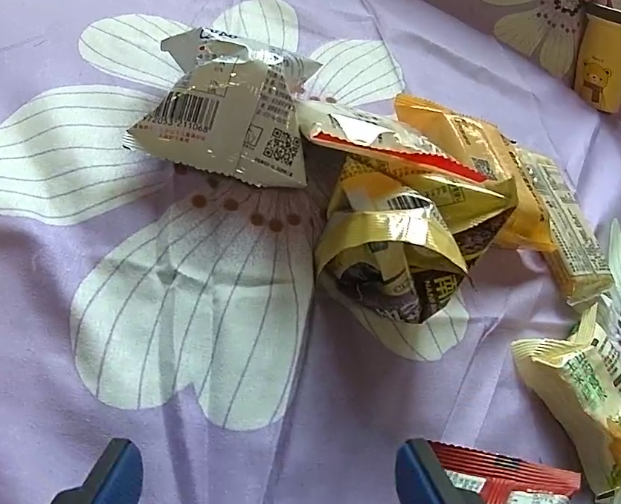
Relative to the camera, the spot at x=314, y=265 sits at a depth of 0.18 m.
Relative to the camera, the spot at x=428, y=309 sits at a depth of 0.17 m.
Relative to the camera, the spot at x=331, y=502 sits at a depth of 0.14 m.
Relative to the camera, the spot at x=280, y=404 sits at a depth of 0.15 m.
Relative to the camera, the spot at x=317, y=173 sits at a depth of 0.21 m.
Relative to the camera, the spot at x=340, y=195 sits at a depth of 0.17 m.
